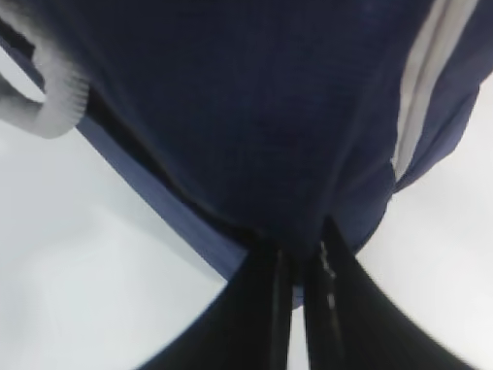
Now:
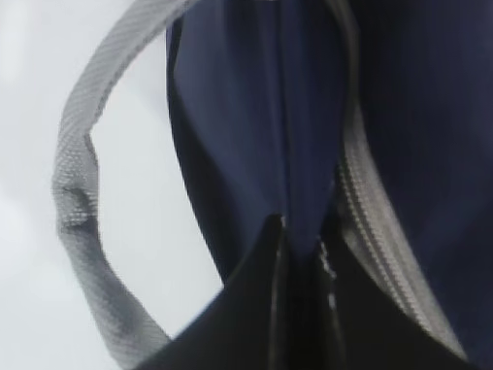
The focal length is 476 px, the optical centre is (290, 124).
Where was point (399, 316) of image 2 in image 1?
on the gripper
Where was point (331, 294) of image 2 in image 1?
on the gripper
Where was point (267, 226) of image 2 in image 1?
on the gripper
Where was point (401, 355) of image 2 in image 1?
on the gripper
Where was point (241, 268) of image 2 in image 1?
on the gripper
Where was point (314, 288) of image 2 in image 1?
on the gripper
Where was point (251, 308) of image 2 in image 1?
on the gripper
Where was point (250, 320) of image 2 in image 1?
on the gripper
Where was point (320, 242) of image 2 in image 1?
on the gripper
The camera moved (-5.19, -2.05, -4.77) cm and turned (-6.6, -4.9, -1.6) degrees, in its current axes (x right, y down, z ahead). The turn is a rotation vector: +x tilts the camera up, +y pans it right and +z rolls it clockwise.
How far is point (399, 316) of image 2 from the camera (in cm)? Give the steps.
Match in image 1: it moves with the camera, so can't triangulate
Depth by eye: about 7.5 cm
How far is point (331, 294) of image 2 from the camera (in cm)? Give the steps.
Match in image 1: it moves with the camera, so can't triangulate
Depth by eye: about 8.4 cm
